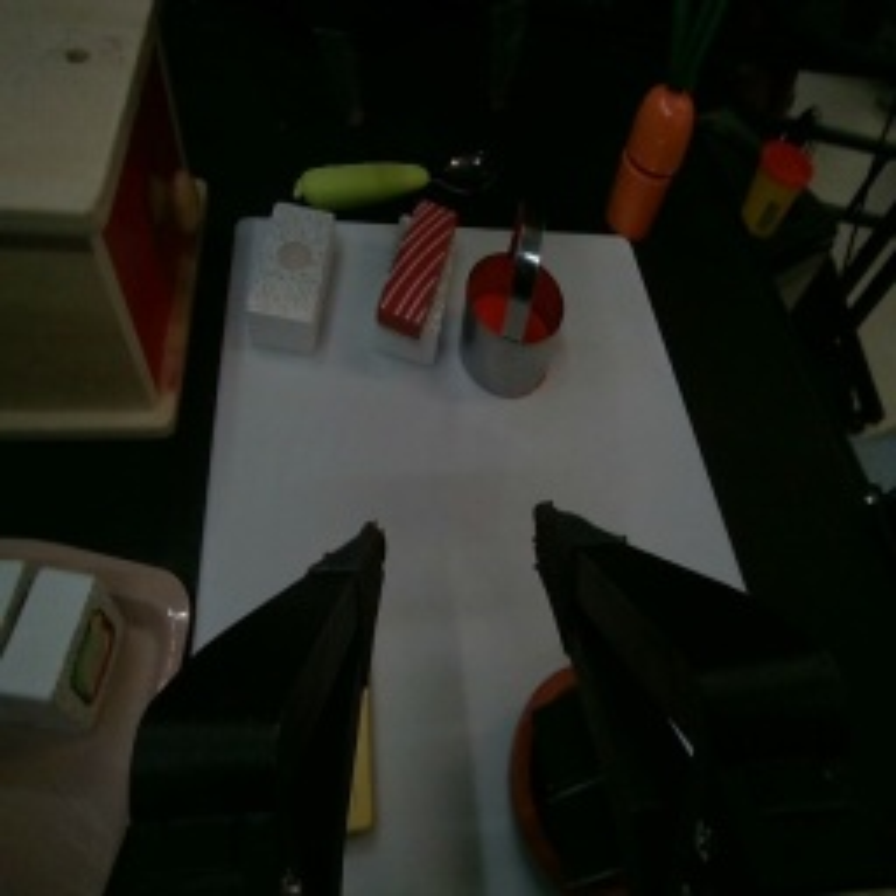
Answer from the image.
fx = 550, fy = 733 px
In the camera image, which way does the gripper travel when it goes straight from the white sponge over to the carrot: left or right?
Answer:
Right.
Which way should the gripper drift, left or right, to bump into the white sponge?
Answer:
Left.
